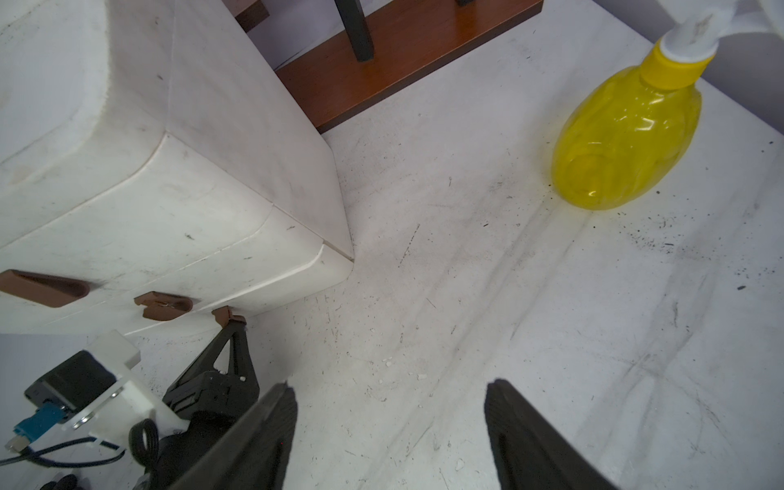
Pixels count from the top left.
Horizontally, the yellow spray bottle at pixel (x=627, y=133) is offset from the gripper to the right.
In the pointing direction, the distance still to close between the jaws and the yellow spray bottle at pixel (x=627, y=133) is 0.153 metres.
